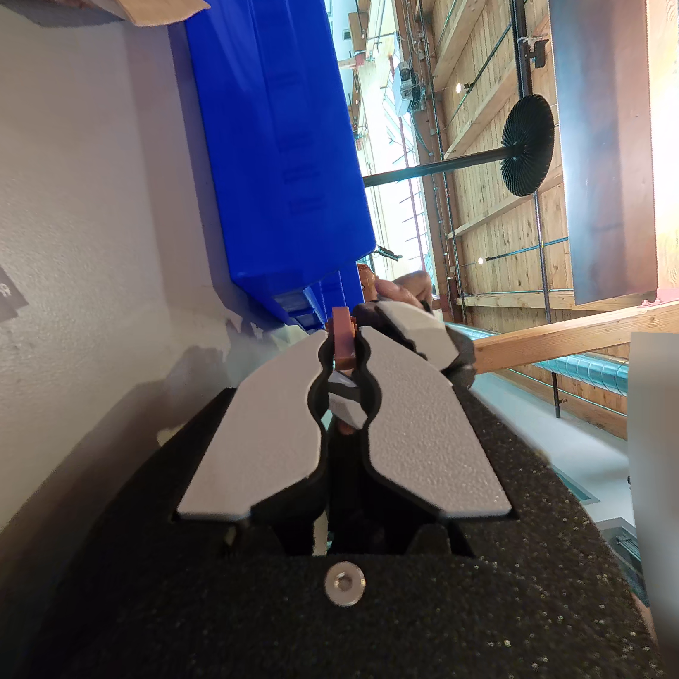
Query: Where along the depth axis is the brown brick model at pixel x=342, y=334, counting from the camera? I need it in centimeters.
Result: 13.7 cm.
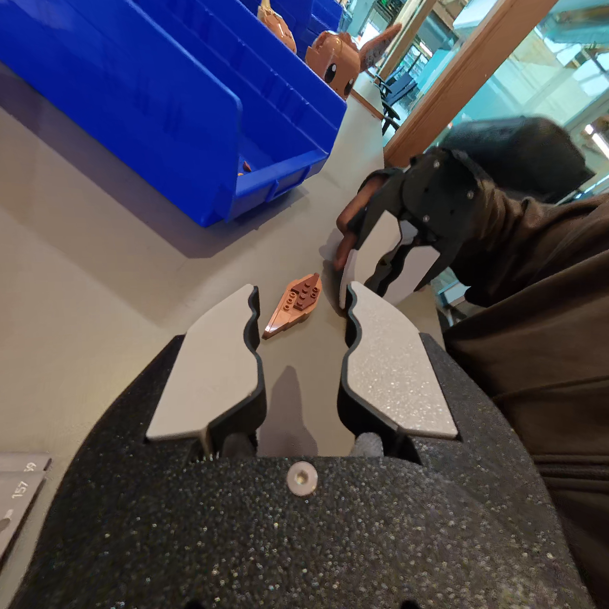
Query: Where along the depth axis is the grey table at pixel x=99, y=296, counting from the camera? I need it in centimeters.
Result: 14.4 cm.
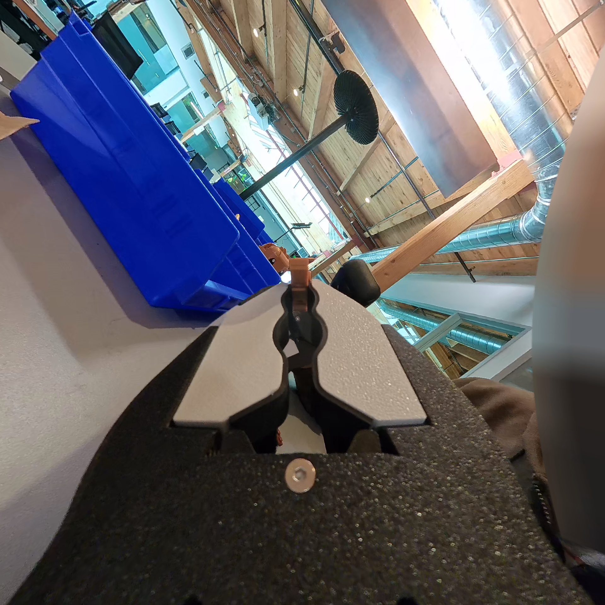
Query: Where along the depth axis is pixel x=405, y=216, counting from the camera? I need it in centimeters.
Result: 430.5 cm.
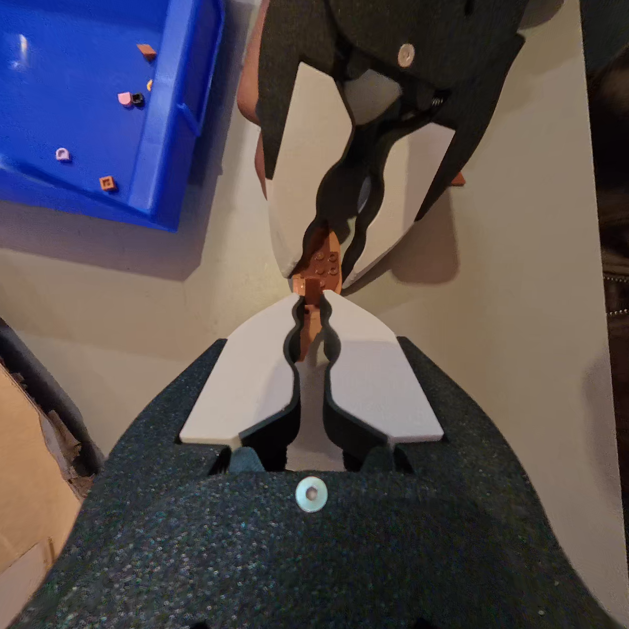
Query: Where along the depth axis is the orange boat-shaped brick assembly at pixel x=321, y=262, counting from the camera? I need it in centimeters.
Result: 15.5 cm.
